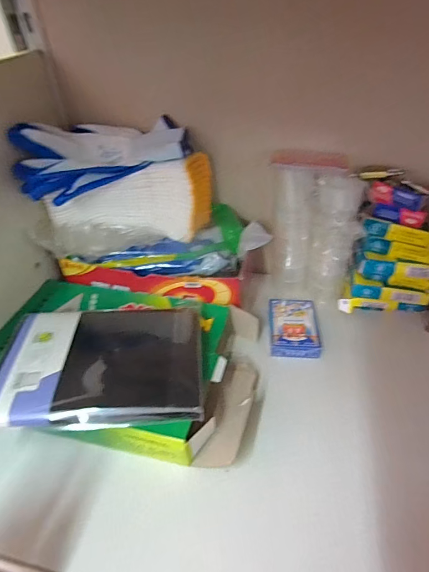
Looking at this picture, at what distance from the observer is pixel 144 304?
49.6 centimetres

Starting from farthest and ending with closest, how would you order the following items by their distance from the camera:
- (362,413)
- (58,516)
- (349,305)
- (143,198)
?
(349,305) > (143,198) > (362,413) > (58,516)

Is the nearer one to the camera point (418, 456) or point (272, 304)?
point (418, 456)

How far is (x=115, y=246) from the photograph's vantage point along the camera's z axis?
18.57 inches

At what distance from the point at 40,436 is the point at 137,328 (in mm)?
193

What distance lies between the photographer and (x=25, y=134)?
44.3 cm

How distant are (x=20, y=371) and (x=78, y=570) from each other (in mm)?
186

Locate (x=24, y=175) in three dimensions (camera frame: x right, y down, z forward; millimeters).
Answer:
(-222, -129, 440)

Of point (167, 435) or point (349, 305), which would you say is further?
point (349, 305)

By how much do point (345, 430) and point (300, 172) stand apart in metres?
0.298

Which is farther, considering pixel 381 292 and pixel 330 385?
pixel 381 292

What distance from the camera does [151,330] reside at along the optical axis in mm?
562

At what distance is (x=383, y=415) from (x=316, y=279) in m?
0.209

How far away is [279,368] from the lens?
17.98 inches

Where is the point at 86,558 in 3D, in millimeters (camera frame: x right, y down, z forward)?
(-109, 233, 321)

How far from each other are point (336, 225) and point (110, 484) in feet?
1.275

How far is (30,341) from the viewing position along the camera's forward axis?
415 millimetres

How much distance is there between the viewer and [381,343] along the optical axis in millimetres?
492

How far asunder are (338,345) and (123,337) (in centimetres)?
29.5

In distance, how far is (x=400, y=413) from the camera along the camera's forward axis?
1.339ft

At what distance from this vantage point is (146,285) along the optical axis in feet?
1.682

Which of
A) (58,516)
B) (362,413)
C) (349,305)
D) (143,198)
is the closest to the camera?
(58,516)

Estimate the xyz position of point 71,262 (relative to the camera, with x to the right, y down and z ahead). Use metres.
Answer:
(-0.192, -0.032, 0.506)
